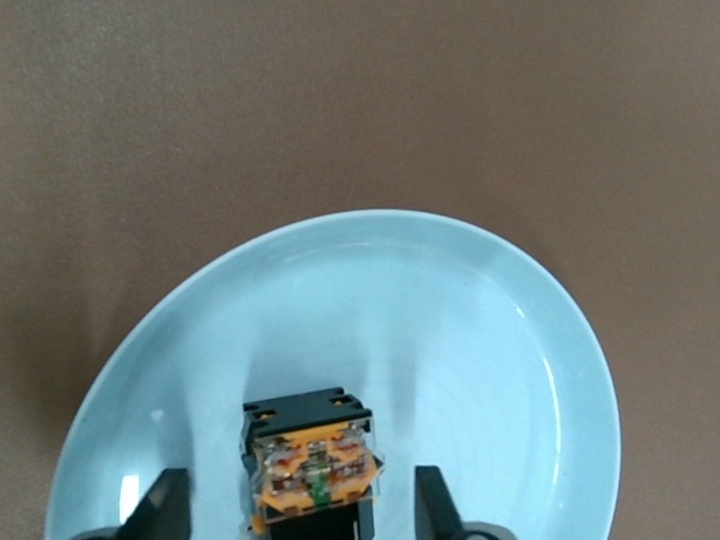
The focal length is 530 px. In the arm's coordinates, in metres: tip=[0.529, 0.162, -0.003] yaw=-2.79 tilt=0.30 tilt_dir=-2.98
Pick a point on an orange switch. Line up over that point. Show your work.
Orange switch: at (312, 469)
Going straight down, the gripper lands at: (303, 490)
Offset right in the image ≈ -0.002 m
Offset up in the image ≈ 0.018 m
Image right, in the arm's axes = (cos(yaw), sin(yaw)) = (cos(-2.79), sin(-2.79)) = (-0.939, -0.344)
Image up, in the arm's axes = (-sin(yaw), cos(yaw)) = (0.344, -0.939)
Move = offset right × image right + offset up × image up = -0.002 × (-0.939, -0.344) + 0.018 × (0.344, -0.939) = (0.008, -0.016) m
Target = tip + move = (0.529, 0.162) + (0.008, -0.016) = (0.537, 0.146) m
Distance to move = √(0.008² + (-0.016)²) = 0.018 m
Lined up to begin with (within 0.02 m)? 0.018 < 0.02, so yes
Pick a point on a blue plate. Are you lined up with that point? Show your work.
Blue plate: at (498, 352)
Going straight down, the gripper lands at: (303, 490)
Offset right in the image ≈ 0.072 m
Offset up in the image ≈ 0.036 m
Image right, in the arm's axes = (cos(yaw), sin(yaw)) = (cos(-2.79), sin(-2.79)) = (-0.939, -0.344)
Image up, in the arm's axes = (-sin(yaw), cos(yaw)) = (0.344, -0.939)
Move = offset right × image right + offset up × image up = 0.072 × (-0.939, -0.344) + 0.036 × (0.344, -0.939) = (-0.055, -0.059) m
Target = tip + move = (0.529, 0.162) + (-0.055, -0.059) = (0.474, 0.103) m
Distance to move = √((-0.055)² + (-0.059)²) = 0.081 m
Lined up (within 0.02 m)? 0.081 ≥ 0.02, so no
